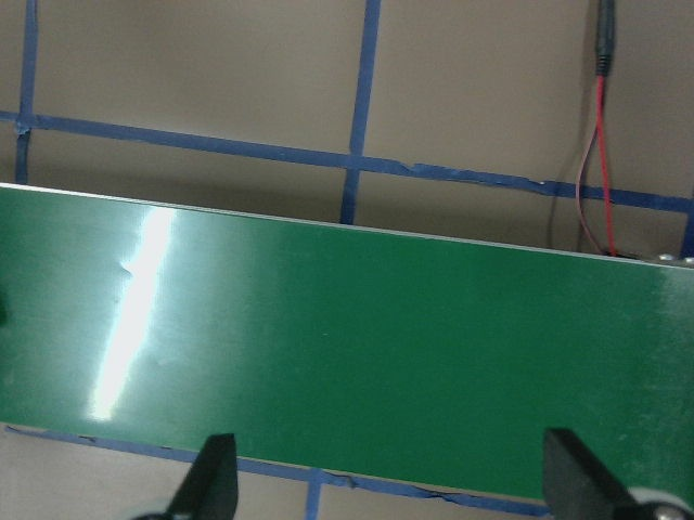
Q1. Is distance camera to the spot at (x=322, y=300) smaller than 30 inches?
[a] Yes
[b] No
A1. [a] Yes

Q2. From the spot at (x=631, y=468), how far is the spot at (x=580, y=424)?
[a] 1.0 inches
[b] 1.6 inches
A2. [b] 1.6 inches

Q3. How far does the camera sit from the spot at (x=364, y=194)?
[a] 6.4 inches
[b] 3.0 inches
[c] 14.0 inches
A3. [c] 14.0 inches

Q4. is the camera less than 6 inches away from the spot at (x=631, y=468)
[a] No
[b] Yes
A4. [a] No

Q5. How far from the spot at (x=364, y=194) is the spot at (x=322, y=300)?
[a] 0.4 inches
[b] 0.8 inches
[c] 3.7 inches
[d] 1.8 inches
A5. [c] 3.7 inches

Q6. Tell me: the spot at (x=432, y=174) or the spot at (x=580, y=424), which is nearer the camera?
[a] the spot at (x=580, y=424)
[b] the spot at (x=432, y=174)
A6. [a] the spot at (x=580, y=424)

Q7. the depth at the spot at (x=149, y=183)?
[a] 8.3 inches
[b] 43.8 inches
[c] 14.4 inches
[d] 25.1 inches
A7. [c] 14.4 inches

